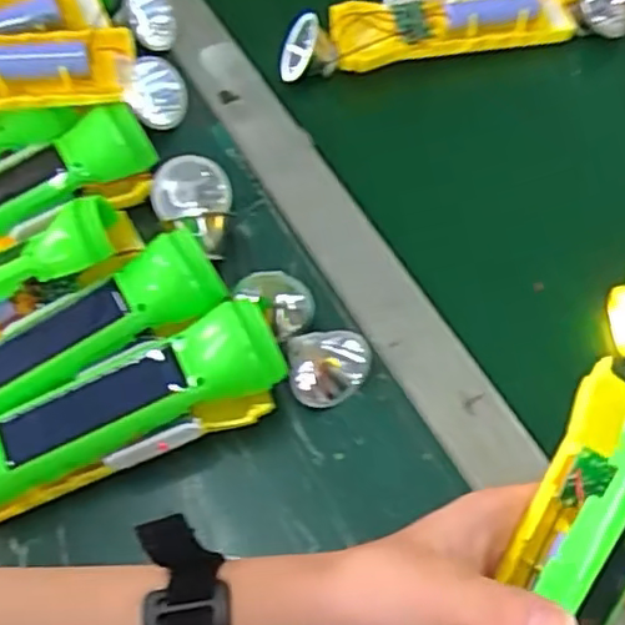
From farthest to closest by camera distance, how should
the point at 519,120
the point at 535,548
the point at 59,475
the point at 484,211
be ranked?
the point at 484,211
the point at 519,120
the point at 59,475
the point at 535,548

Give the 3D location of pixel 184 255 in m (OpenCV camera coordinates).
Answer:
(-0.066, -0.029, 0.397)

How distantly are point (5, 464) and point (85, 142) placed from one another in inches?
7.25

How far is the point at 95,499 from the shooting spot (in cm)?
39.5

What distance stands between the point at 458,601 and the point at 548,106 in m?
0.420

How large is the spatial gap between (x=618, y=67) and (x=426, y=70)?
146 mm

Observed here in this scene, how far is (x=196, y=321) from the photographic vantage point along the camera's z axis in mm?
391

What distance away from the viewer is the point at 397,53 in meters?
0.511

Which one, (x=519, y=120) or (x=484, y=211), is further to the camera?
(x=484, y=211)

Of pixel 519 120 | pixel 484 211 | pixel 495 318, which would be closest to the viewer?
pixel 519 120

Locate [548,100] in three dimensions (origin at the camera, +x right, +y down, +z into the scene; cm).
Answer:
(17.6, -15.8, 56.5)

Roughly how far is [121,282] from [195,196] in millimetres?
84

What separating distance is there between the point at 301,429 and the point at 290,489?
32mm

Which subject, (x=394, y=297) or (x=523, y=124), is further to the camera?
(x=523, y=124)

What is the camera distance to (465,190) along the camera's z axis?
63.3cm

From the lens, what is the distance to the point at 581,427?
313 millimetres

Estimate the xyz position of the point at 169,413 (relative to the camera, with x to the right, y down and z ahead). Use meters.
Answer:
(-0.070, 0.050, 0.376)

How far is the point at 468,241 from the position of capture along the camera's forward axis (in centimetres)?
67.6

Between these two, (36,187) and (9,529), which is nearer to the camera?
(9,529)

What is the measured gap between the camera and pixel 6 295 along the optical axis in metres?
0.406

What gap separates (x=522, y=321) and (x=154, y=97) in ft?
1.335

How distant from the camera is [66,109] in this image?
1.466 ft

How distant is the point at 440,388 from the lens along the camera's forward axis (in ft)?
1.338
